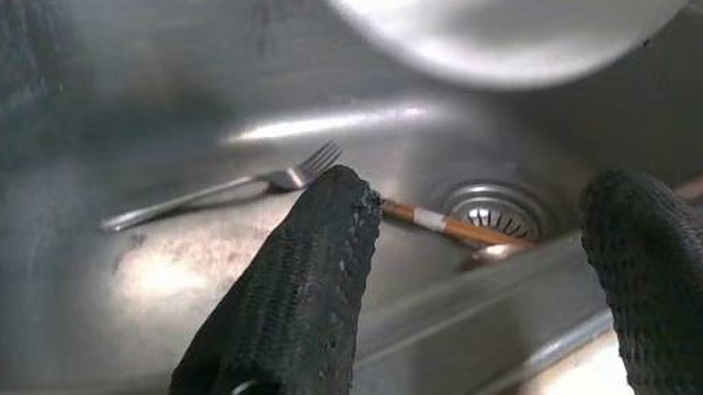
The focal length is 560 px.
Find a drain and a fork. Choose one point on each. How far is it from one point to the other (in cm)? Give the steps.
Drain: pixel (501, 208), depth ~ 48.9 cm
Fork: pixel (297, 176), depth ~ 47.1 cm
Difference across the image ~ 17.6 cm
Depth difference = 48.9 - 47.1 = 1.8 cm
Distance = sqrt(difference across the image**2 + depth difference**2) = sqrt(17.6**2 + 1.8**2) = 17.7 cm
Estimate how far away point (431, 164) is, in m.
0.519
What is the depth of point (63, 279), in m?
0.356
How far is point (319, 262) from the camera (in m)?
0.073
